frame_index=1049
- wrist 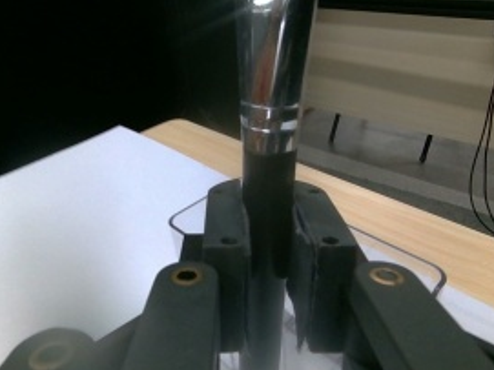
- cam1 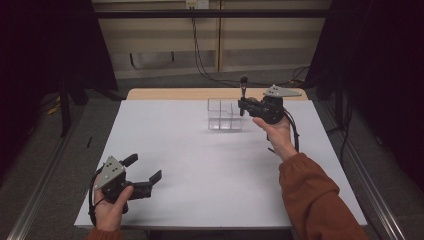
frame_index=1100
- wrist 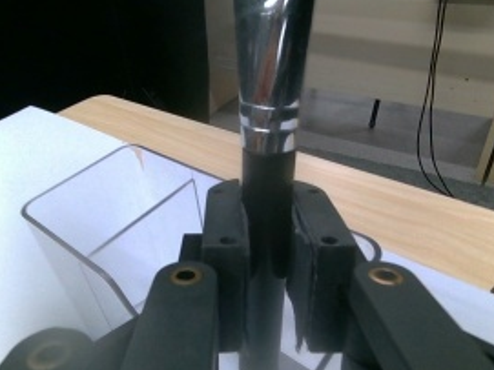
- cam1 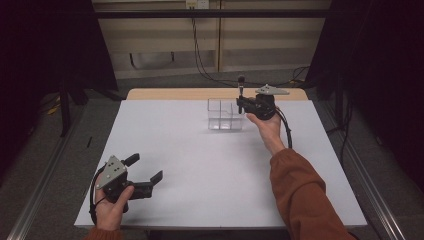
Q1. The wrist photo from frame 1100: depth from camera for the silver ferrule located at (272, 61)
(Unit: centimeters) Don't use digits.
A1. Seven centimetres

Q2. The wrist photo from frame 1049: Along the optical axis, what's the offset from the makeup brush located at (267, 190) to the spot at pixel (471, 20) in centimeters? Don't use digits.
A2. One hundred six centimetres

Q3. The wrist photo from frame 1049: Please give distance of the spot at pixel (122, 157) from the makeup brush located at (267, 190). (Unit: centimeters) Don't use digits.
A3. Forty-five centimetres

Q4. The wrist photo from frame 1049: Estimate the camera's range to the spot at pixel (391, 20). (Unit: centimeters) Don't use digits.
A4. One hundred twenty-seven centimetres

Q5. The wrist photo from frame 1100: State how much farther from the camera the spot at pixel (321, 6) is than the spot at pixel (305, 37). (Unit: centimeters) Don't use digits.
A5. One hundred twenty centimetres

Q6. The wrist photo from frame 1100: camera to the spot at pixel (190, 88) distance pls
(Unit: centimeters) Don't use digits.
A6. One hundred twenty-six centimetres

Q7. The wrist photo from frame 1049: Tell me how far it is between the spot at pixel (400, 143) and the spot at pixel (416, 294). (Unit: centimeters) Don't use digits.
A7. One hundred eighty-nine centimetres

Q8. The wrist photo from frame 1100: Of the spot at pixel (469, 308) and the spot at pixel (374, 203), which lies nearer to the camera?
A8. The spot at pixel (469, 308)

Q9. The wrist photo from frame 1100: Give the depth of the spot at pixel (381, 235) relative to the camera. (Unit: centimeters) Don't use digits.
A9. Thirty centimetres

